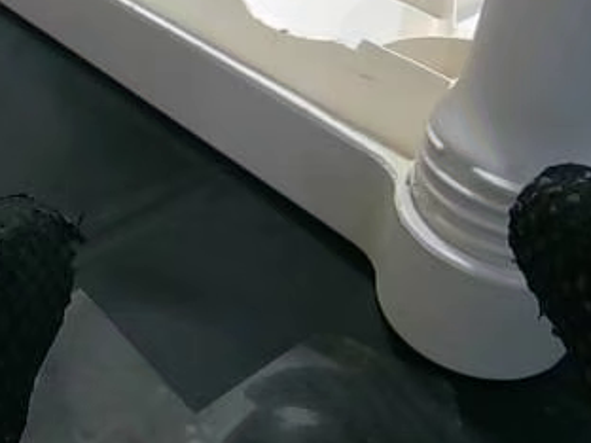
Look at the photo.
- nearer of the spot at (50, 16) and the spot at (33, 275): spot at (33, 275)
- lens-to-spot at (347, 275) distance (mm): 199
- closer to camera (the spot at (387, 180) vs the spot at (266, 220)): spot at (387, 180)
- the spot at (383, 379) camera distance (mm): 174
